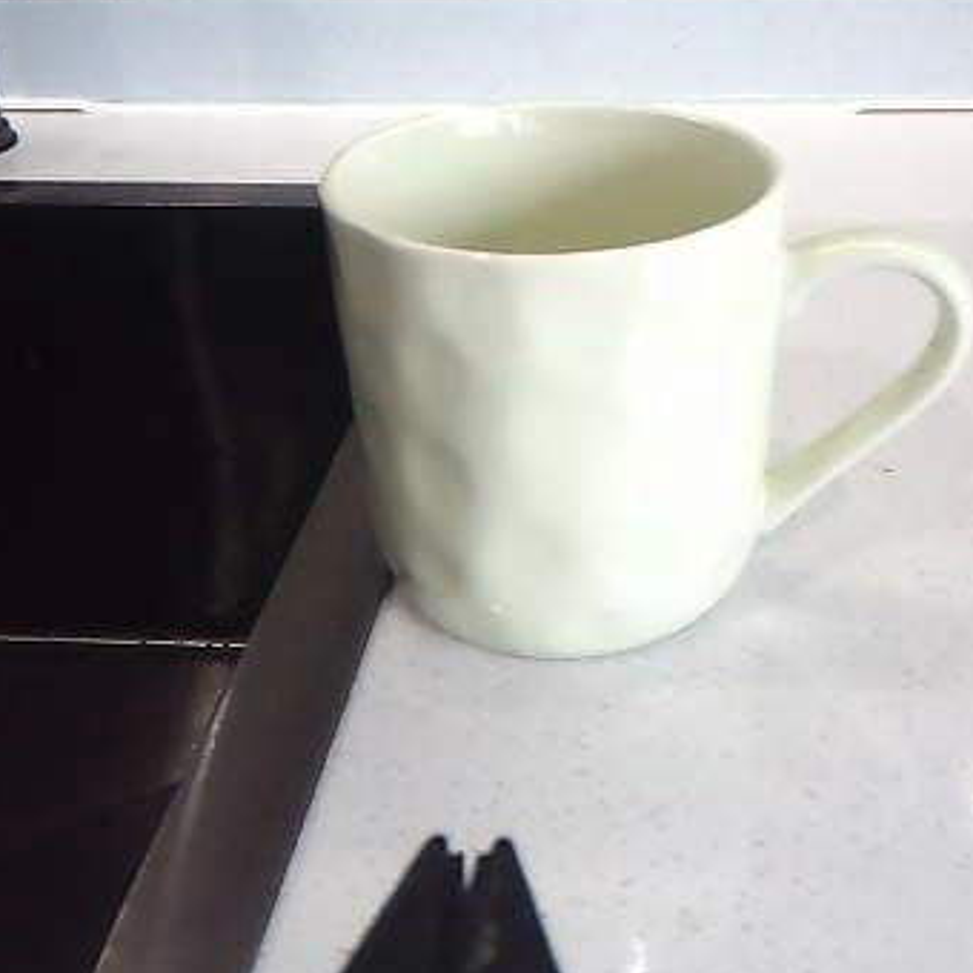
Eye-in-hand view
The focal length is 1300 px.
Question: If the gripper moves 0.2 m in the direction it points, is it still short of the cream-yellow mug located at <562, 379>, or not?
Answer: nope

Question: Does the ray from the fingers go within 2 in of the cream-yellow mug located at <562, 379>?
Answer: yep

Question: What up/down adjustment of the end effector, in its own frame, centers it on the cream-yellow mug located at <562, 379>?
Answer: 0.038 m down

